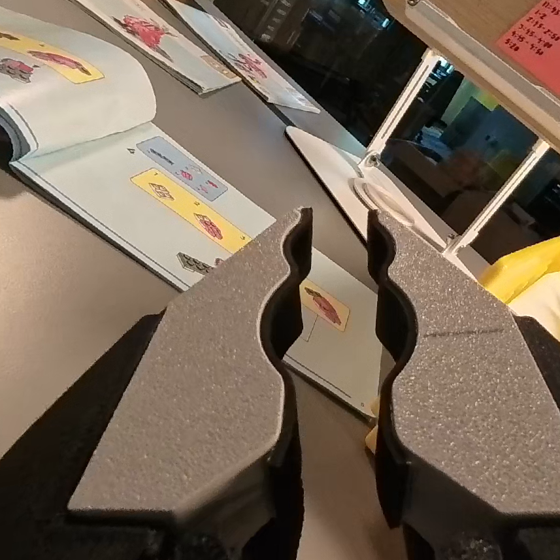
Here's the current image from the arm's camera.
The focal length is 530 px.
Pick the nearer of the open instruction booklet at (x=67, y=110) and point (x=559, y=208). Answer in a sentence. It looks like the open instruction booklet at (x=67, y=110) is nearer.
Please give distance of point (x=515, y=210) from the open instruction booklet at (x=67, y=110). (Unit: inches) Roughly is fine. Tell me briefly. Approximately 149 inches.
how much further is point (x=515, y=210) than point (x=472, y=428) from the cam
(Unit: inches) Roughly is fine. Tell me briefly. 137 inches farther.
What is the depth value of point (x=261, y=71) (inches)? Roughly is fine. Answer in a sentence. I'd say 25 inches.
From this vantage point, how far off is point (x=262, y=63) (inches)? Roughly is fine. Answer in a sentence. I'd estimate 27 inches.
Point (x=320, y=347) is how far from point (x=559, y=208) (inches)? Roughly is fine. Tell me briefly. roughly 179 inches
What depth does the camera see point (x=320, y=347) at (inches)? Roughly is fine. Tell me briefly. Roughly 11 inches.
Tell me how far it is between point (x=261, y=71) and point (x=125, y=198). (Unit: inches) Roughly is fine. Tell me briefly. Best guess: 17 inches.
